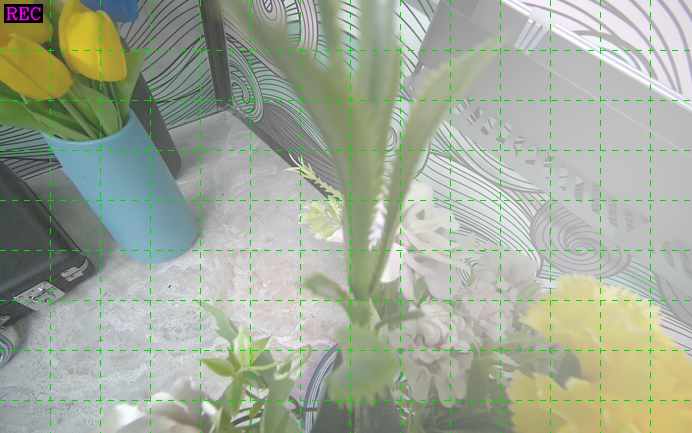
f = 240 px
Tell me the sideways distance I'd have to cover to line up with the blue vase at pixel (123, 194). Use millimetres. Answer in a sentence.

The lateral move that lines the hand up with the blue vase at pixel (123, 194) is 272 mm to the left.

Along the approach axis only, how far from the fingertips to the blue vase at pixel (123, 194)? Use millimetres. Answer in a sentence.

In the gripper's forward direction, the gap from the tips to the blue vase at pixel (123, 194) measures 200 mm.

